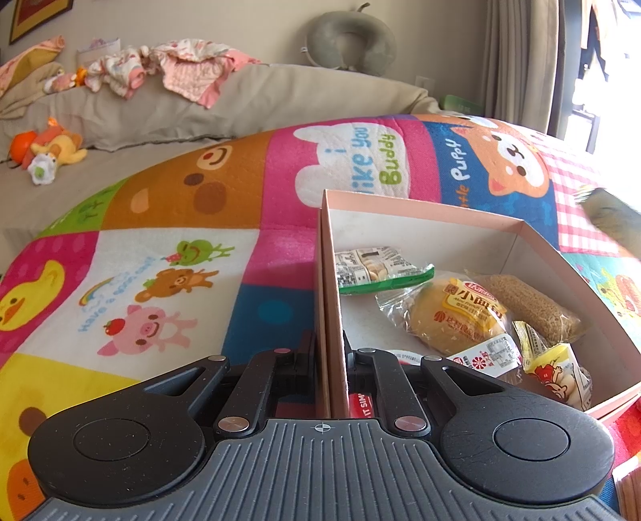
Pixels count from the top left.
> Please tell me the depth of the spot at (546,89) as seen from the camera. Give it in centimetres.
55.2cm.
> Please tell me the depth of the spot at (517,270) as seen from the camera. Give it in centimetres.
23.9cm.
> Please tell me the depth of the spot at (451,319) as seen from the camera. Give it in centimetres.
17.4cm.
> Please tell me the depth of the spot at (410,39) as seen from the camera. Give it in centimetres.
87.2cm.
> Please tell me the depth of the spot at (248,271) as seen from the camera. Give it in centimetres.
24.3cm.
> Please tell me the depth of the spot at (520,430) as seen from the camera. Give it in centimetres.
4.7cm.
